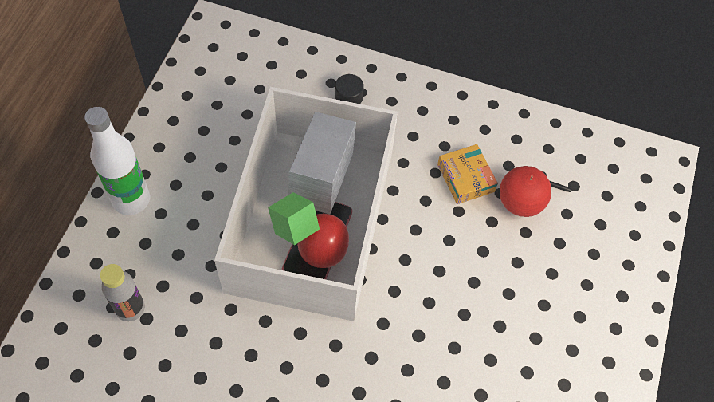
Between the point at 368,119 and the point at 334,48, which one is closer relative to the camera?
the point at 368,119

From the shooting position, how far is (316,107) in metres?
1.30

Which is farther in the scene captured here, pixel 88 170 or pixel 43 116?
pixel 88 170

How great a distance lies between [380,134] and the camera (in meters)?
1.33

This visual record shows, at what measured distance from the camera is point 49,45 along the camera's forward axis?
144.0cm

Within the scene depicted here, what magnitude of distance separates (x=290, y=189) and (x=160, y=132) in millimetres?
292

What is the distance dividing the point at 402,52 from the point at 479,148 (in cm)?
102.5

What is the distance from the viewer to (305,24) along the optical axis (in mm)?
2359

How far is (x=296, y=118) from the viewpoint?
4.399 feet

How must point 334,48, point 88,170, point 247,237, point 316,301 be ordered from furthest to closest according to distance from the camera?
point 88,170, point 334,48, point 247,237, point 316,301

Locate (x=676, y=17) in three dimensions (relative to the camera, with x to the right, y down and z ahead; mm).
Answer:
(922, -531, 2422)

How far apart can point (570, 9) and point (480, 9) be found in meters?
0.26

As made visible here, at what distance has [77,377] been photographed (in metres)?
1.19

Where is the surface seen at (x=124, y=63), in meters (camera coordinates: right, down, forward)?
(-0.483, -0.286, 1.744)

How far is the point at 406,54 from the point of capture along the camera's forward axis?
2321 mm

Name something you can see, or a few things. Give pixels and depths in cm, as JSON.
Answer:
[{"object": "bottle", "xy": [116, 165], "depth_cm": 118.6}, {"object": "box", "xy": [467, 174], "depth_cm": 133.3}, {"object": "cylinder", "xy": [349, 88], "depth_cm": 139.8}]

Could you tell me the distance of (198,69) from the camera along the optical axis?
1.45 metres

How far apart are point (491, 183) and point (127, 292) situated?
0.58m
